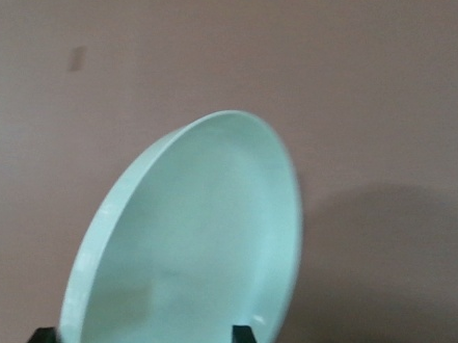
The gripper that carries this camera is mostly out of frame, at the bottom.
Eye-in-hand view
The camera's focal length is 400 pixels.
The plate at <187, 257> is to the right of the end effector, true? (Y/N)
Y

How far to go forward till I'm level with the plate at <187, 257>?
3.9 centimetres

